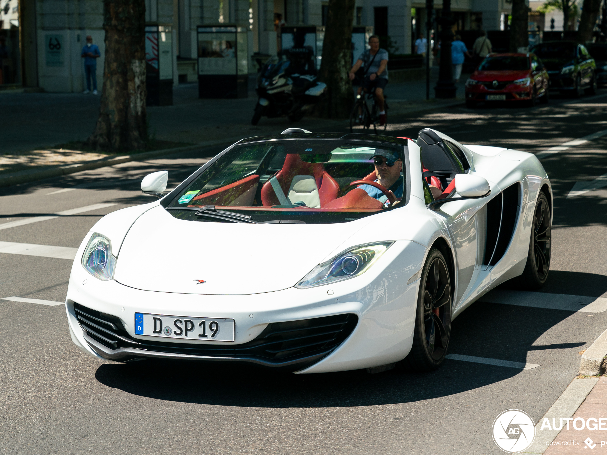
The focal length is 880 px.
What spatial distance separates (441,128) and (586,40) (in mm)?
26969

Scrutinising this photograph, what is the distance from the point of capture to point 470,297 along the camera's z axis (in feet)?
17.3

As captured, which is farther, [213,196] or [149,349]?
[213,196]

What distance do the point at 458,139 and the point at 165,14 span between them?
1779cm

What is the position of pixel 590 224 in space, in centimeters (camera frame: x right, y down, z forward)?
(298, -3, 910)

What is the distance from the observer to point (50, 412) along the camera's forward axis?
166 inches

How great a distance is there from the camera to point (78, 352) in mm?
5189

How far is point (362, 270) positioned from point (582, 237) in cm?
492

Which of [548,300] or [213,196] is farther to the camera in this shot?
[548,300]

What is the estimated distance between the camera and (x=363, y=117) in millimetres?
18754

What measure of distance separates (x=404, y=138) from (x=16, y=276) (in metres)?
3.51

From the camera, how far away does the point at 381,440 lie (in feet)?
12.5

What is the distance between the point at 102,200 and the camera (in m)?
11.4

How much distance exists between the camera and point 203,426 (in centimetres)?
398

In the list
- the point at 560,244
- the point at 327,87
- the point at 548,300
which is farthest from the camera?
the point at 327,87

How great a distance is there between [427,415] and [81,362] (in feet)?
6.71

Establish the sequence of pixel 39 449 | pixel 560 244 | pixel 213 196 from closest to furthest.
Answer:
pixel 39 449, pixel 213 196, pixel 560 244

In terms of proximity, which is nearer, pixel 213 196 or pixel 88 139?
pixel 213 196

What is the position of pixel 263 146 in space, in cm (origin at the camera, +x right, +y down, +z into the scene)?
(-25, -52, 557)

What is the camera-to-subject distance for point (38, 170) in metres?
13.5

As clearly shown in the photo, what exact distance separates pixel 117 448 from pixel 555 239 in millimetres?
5735

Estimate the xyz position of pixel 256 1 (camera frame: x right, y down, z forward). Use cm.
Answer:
(-214, -1028, 4008)

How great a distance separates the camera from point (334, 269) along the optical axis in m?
4.21
